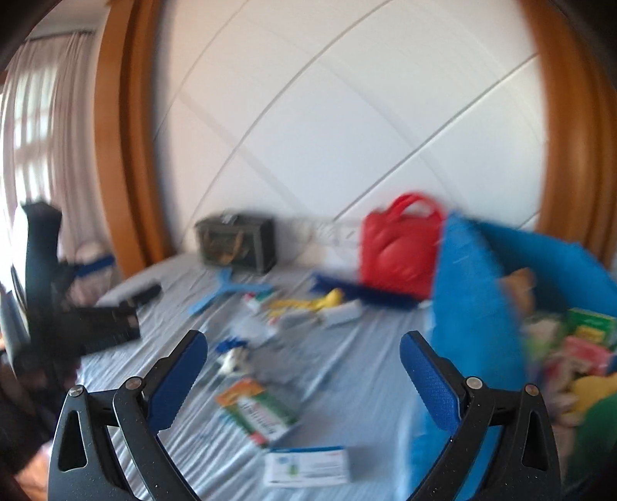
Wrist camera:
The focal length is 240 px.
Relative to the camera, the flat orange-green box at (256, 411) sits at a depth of 35.0 centimeters.
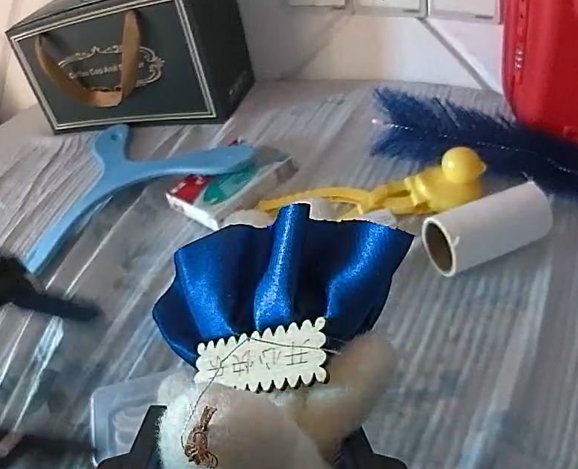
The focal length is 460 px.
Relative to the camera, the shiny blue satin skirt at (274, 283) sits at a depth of 10.6 centimeters.
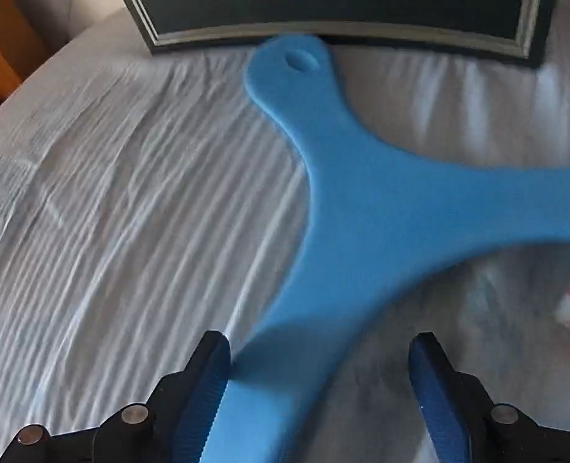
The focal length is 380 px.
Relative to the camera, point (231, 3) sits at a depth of 20.5 centimeters.
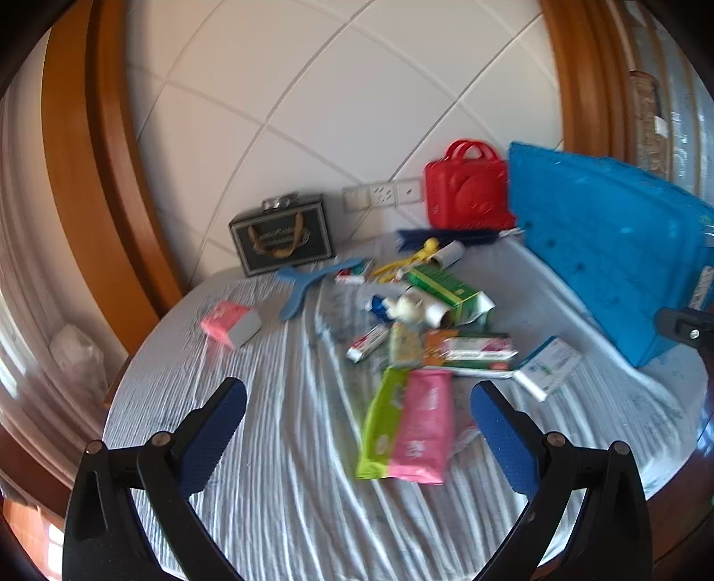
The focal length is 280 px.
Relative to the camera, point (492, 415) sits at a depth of 8.6 centimeters.
